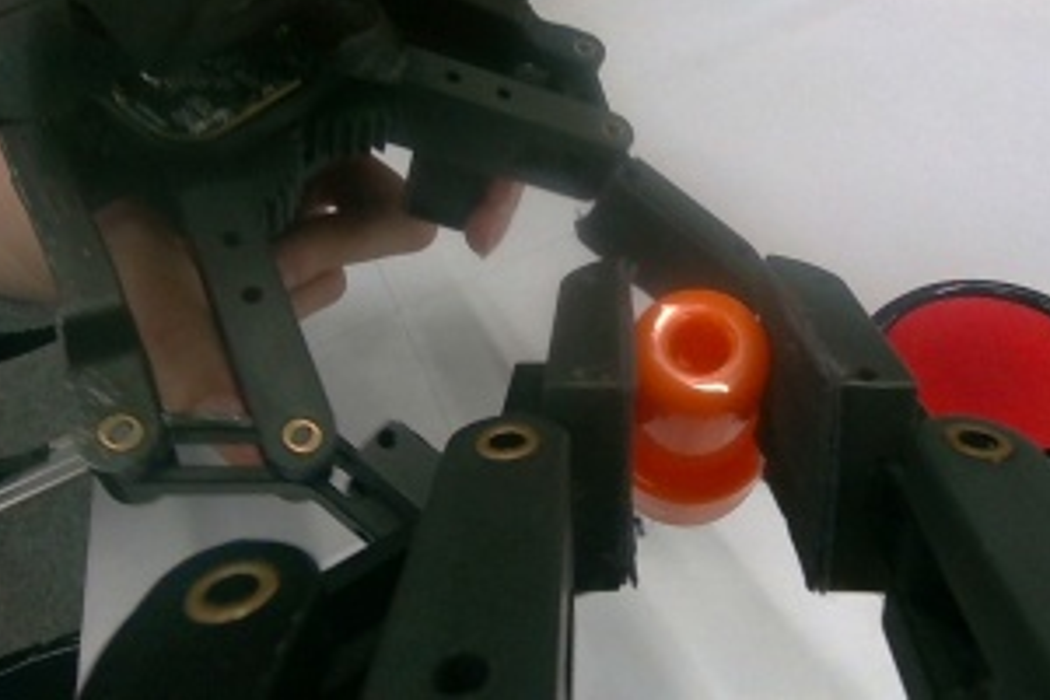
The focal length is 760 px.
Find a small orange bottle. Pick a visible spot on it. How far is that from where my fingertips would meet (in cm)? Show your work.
Where the fingertips would meet: pixel (688, 323), depth ≈ 11.2 cm
Small orange bottle: pixel (698, 334), depth ≈ 9.3 cm
Forward = object depth − fingertip depth = 9.3 − 11.2 = -1.9 cm
Right of the fingertips ≈ 0.0 cm
Down from the fingertips ≈ 0.0 cm
Straight-line distance = √(forward² + right² + down²) = √((-1.9)² + 0.0² + 0.0²) = 1.9 cm
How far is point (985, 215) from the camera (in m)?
0.267
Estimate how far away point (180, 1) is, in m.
0.092
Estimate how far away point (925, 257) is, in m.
0.257
